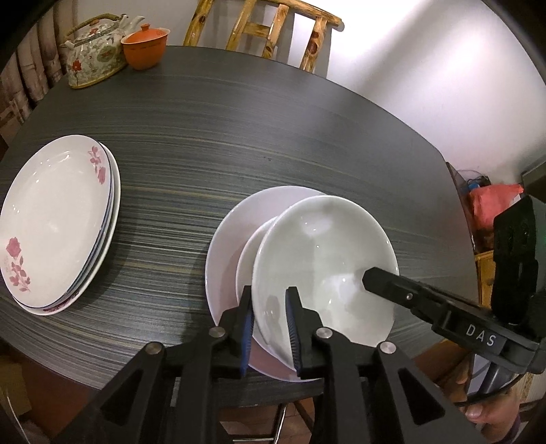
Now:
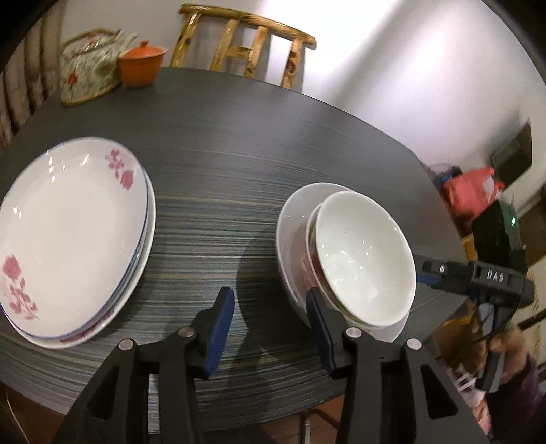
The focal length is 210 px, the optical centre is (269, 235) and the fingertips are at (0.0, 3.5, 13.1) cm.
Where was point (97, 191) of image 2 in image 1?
[82, 182]
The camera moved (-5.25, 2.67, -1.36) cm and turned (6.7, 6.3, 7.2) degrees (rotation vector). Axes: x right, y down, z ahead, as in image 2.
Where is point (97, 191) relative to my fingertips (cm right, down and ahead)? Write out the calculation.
Same point in image 1: (82, 182)
Lens distortion: too large to triangulate
Depth by eye ≈ 13.9 cm
Right of the camera ≈ -15.5 cm
Down from the camera ≈ -4.0 cm
Offset = (right, down, depth) - fingertips = (-15.5, -4.0, 13.9) - (0.0, 3.5, 13.1) = (-15.5, -7.5, 0.8) cm
Would closing now pinch that exact spot? no
